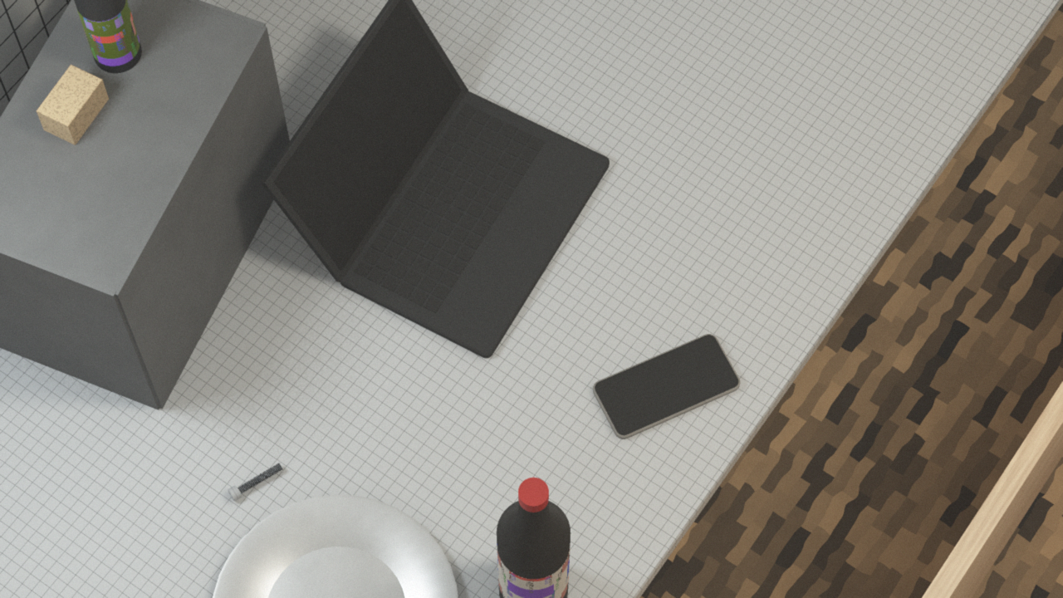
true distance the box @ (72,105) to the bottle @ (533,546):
0.67 m
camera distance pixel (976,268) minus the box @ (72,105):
0.98 m
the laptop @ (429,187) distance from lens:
2.57 m
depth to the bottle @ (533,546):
2.15 m
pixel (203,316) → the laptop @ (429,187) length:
0.31 m
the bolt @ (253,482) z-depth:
2.40 m
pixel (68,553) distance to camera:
2.38 m
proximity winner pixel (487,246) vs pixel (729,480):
pixel (487,246)
